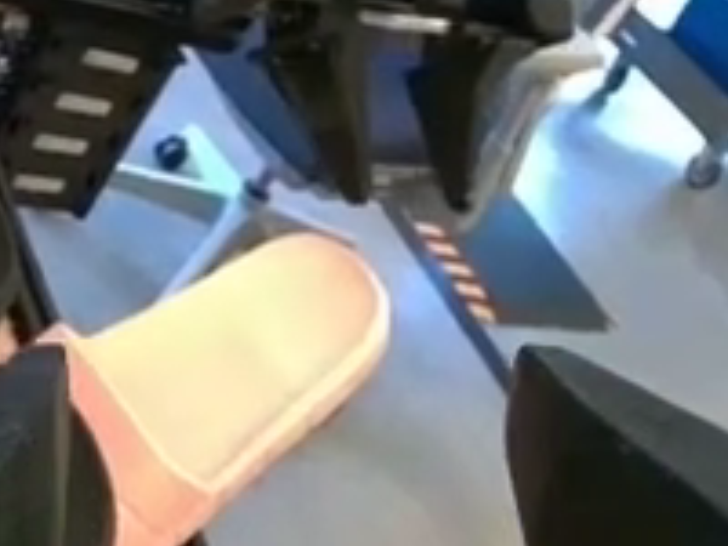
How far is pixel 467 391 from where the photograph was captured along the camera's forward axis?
8.373ft

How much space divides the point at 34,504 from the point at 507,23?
50.0 cm

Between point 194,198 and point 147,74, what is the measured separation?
1.365 meters

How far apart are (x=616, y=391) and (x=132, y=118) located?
0.906 m

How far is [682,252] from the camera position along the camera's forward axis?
3755mm

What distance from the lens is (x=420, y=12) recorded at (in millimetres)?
535

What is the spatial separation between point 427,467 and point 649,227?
1.726 metres

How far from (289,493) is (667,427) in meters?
1.943

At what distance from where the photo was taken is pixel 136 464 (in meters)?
0.320

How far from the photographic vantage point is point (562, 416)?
0.097m

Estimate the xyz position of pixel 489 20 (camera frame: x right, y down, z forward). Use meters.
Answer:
(0.056, -0.118, 0.557)

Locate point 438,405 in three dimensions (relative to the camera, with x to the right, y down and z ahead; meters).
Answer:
(0.137, 0.264, 2.461)

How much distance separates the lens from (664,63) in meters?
4.074

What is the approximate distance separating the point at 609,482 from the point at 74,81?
34.46 inches

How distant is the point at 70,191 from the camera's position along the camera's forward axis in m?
0.994

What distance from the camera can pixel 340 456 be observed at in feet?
7.023

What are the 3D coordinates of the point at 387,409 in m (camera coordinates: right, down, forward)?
(0.033, 0.260, 2.338)

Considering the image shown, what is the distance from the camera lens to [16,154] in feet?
3.071
